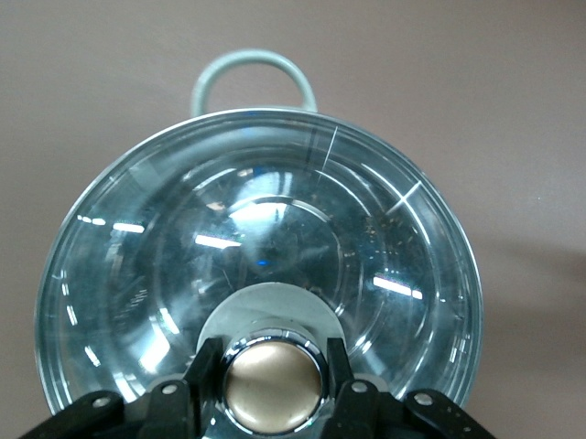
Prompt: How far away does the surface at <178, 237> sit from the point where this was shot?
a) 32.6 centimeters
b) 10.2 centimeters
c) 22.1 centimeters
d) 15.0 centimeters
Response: c

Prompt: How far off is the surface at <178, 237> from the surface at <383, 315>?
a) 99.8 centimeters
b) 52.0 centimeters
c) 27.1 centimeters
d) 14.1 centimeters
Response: d

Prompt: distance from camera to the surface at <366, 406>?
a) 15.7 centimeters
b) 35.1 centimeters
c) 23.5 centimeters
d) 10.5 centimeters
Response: d

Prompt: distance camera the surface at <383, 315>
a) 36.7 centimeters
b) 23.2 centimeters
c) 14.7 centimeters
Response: b

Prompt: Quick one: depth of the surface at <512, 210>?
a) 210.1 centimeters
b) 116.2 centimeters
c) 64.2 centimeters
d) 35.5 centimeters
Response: d

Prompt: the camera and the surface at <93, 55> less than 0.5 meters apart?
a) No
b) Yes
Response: b

